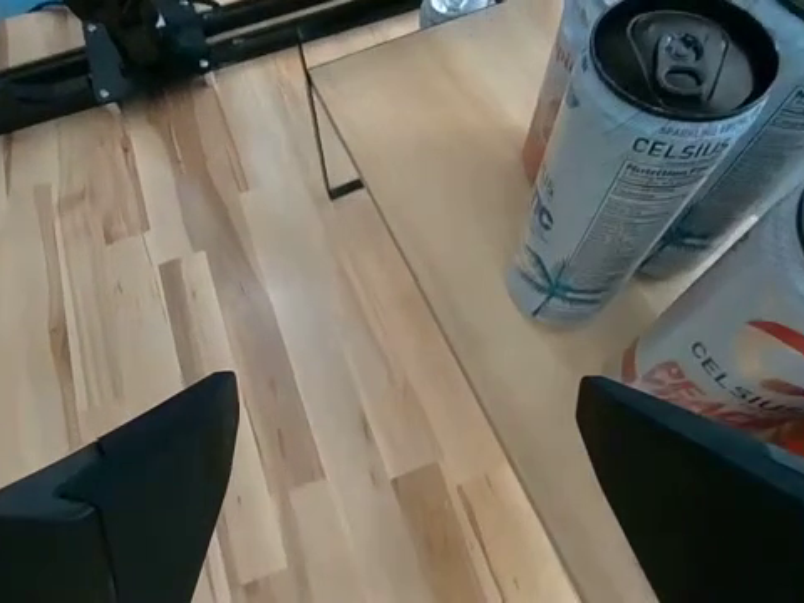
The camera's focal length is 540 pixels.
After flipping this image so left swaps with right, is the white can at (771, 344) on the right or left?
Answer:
left
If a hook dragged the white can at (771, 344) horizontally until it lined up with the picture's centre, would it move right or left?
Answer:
left
